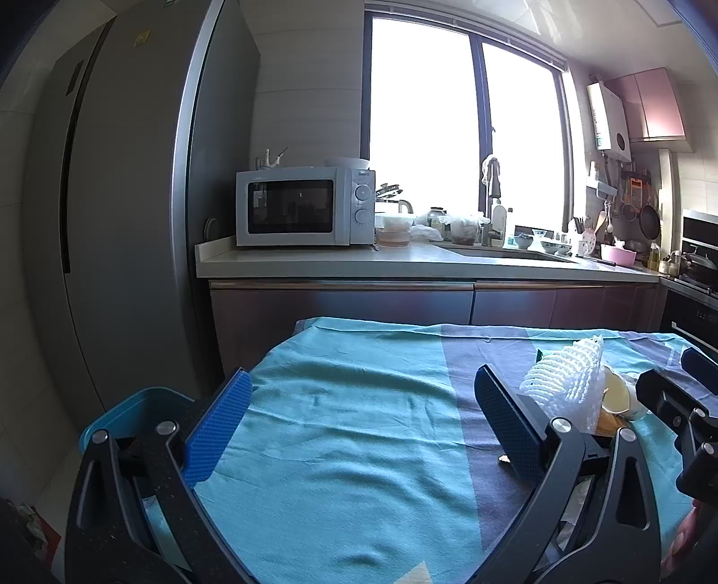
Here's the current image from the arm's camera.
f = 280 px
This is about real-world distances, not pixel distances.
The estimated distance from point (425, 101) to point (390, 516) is 1595 millimetres.
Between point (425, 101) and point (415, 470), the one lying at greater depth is point (425, 101).
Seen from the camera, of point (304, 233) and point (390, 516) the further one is point (304, 233).
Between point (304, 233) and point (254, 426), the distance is 684 millimetres.
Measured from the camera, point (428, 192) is 1319 millimetres away.
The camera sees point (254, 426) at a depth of 232 millimetres.
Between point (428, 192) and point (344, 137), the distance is 506 millimetres.
